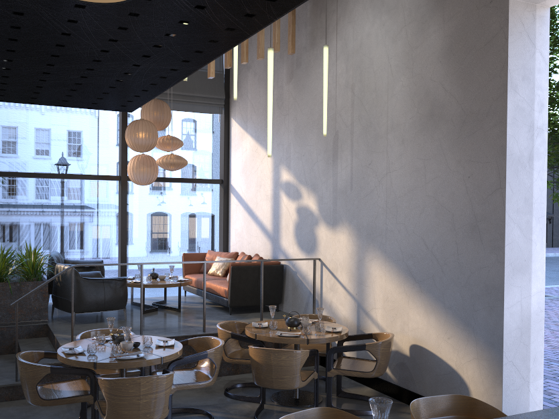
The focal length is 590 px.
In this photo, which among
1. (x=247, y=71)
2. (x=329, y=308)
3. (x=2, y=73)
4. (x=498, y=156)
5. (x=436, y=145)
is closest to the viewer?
(x=2, y=73)

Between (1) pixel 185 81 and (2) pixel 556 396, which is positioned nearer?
(2) pixel 556 396

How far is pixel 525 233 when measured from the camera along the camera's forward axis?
5.24 m

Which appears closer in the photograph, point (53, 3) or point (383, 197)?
point (53, 3)

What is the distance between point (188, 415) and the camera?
5.69 m

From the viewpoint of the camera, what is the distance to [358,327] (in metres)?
7.00

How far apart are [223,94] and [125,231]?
295 cm

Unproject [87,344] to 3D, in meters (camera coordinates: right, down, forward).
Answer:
(-1.76, 1.24, 5.36)

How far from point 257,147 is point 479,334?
5.15m

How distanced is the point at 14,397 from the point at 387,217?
4382mm

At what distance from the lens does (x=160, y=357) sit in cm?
492

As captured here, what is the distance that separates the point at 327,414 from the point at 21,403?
4337mm

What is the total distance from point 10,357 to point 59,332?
81cm

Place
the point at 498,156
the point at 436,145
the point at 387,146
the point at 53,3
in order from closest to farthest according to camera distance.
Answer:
the point at 53,3
the point at 498,156
the point at 436,145
the point at 387,146

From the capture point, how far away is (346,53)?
7.31 meters

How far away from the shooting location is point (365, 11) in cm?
698

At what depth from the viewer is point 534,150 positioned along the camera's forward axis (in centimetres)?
529

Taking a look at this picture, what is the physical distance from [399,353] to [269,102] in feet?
9.77

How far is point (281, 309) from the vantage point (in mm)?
8735

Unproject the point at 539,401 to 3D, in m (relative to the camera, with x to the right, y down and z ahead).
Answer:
(2.31, 1.71, 5.33)

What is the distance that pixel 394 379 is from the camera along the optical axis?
6.40 metres

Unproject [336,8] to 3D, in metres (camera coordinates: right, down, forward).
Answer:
(0.71, -2.52, 7.53)
